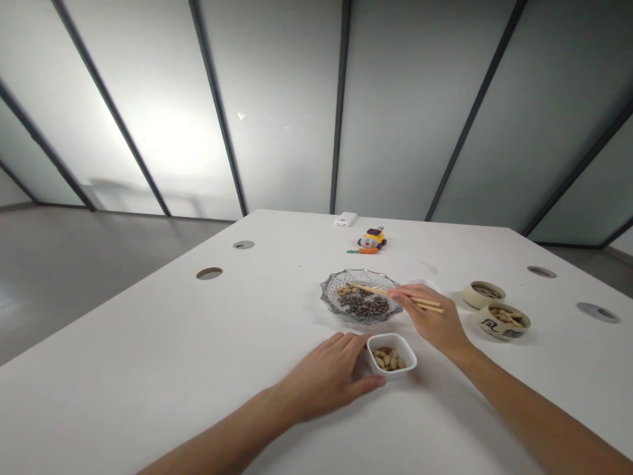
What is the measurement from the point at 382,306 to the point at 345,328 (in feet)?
0.33

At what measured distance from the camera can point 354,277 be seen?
0.51 metres

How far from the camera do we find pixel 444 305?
0.930ft

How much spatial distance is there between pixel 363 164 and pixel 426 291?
1.84m

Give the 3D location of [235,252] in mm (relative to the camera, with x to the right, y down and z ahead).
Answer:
(-255, 63, 679)

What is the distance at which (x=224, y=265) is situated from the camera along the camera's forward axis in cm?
61.1

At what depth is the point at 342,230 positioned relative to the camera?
823mm

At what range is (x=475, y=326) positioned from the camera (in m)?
0.39

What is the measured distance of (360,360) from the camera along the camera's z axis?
0.34 m

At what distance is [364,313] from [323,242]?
0.37 metres

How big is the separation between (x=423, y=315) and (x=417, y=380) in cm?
13.3

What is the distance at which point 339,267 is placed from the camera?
602mm

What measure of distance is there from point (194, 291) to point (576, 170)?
9.539ft

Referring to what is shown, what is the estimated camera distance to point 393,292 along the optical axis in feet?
1.08

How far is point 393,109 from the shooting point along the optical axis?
4.946 feet

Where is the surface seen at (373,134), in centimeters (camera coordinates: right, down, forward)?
(47.1, -112.0, 164.8)

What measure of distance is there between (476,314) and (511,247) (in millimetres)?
543

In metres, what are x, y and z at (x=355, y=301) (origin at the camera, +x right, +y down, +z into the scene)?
(0.088, 0.190, 0.450)
